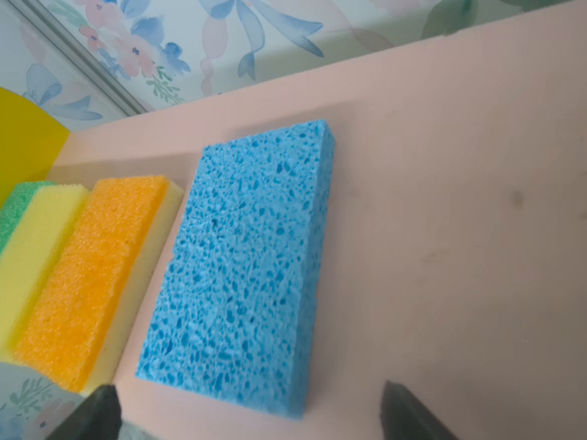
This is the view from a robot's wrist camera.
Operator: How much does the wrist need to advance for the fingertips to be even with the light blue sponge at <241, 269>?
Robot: 5.8 centimeters or so.
